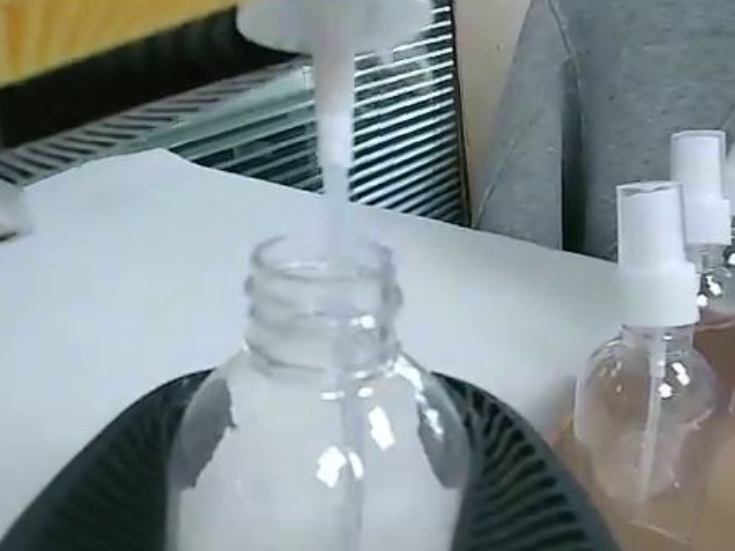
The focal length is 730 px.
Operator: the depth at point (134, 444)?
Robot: 102 mm
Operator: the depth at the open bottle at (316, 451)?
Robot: 100 mm
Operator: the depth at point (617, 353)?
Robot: 228 mm
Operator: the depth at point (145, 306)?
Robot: 472 mm
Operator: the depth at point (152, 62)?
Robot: 95 mm
